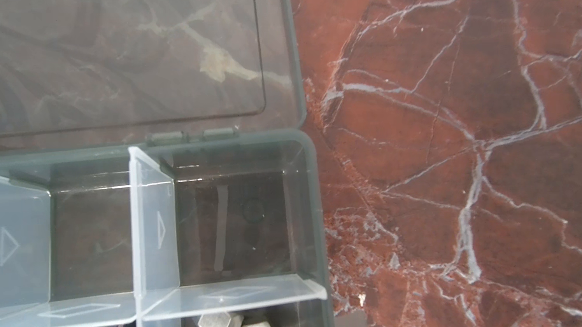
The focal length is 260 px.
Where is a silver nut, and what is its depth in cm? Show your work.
Pixel: (221, 324)
Edges: (197, 324), (241, 324)
Size in the image = 241 − 197 = 44 px
Physical size ≈ 2.3 cm
Distance = focal length × physical size ÷ size in the image = 260 × 2.3 ÷ 44 = 13.6 cm
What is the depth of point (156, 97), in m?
0.168
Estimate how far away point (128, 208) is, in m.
0.157
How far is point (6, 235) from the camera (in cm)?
12.5
